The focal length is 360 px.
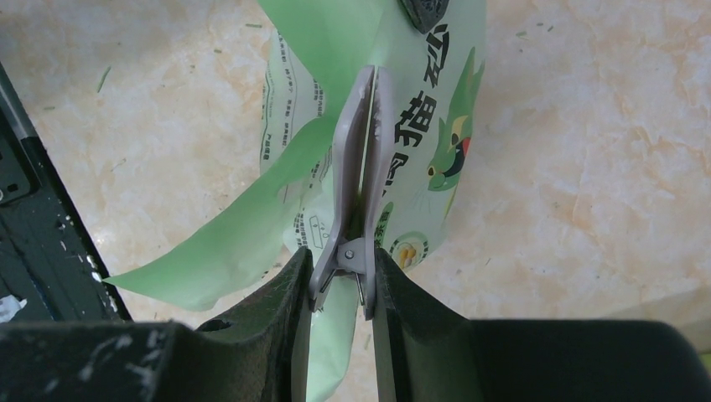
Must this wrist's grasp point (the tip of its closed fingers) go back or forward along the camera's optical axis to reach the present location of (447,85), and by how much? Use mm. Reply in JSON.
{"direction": "forward", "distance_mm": 44}

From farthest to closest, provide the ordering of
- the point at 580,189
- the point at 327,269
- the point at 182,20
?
the point at 580,189 > the point at 182,20 > the point at 327,269

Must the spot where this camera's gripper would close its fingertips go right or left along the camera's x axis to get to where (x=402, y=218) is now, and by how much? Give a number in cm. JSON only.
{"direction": "right", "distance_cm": 3.3}

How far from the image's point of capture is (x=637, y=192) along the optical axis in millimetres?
341

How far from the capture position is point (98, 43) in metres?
0.325

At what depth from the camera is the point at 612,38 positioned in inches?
12.50

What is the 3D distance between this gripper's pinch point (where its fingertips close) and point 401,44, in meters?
0.091

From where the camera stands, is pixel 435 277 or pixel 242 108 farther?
pixel 435 277

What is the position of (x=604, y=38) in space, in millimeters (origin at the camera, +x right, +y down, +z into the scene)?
(220, -146, 318)

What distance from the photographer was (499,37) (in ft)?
1.047

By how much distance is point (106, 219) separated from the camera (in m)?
0.354

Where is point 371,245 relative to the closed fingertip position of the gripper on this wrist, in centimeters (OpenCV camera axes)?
(1.0, -0.4, -1.2)

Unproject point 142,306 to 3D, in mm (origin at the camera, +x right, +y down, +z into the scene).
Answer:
(-219, 105, 368)

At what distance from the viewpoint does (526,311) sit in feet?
1.193

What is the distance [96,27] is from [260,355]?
39.2cm

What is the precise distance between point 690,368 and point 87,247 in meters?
0.445

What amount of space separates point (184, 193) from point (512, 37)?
1.098 feet

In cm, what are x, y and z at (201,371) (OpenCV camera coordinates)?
(-1.7, 1.9, 4.0)

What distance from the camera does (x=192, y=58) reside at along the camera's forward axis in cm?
32.6

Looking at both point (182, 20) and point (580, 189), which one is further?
point (580, 189)

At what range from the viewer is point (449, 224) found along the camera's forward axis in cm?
34.8

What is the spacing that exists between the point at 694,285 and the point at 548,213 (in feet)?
0.550

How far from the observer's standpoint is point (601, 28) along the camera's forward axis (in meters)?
0.316

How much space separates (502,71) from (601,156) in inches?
4.86

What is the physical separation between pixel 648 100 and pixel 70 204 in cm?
55.7

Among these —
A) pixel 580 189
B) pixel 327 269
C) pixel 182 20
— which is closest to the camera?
pixel 327 269
